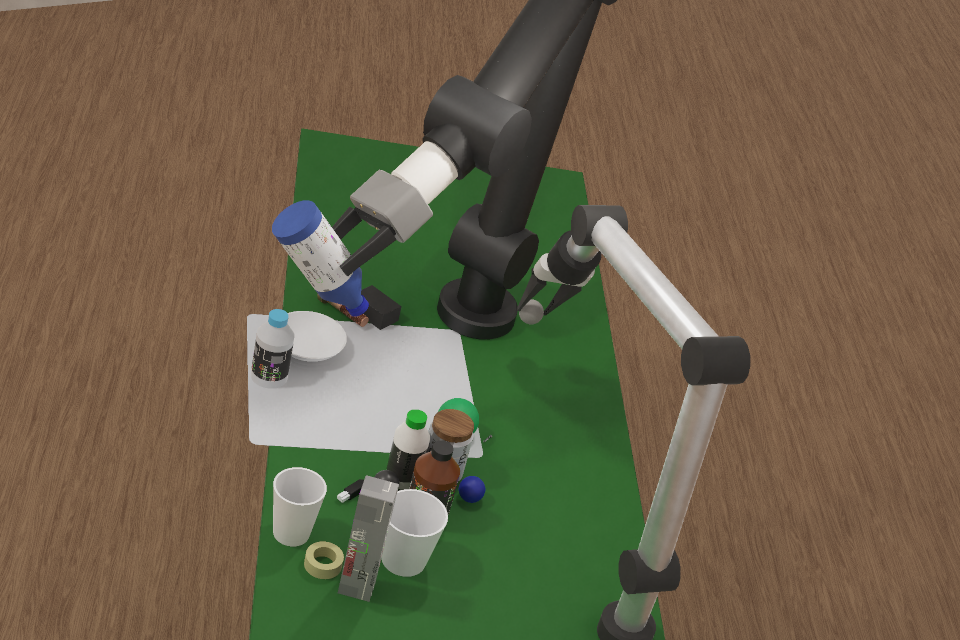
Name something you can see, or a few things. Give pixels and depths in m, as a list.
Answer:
- bottle [273, 351]: 2.323 m
- ball [532, 312]: 2.402 m

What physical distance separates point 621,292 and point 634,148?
82.1 centimetres

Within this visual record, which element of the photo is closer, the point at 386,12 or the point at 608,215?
the point at 608,215

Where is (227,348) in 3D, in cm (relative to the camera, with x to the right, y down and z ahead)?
(-61.6, 6.9, 369.0)

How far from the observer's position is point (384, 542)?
2.022m

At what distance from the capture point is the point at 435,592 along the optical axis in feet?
6.904

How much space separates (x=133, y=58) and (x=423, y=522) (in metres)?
2.943

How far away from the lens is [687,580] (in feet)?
11.117

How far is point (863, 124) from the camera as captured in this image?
5367 millimetres

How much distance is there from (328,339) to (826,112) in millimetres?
3345

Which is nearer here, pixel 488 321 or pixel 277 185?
pixel 488 321

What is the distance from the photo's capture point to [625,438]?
2451 mm

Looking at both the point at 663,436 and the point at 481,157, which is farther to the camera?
the point at 663,436

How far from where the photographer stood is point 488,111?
207.9 centimetres

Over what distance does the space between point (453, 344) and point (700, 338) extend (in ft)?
2.561

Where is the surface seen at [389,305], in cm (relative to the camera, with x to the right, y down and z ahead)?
(-15.2, -2.4, 254.5)

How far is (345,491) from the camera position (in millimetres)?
2206

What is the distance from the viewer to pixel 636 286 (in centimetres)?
201.7
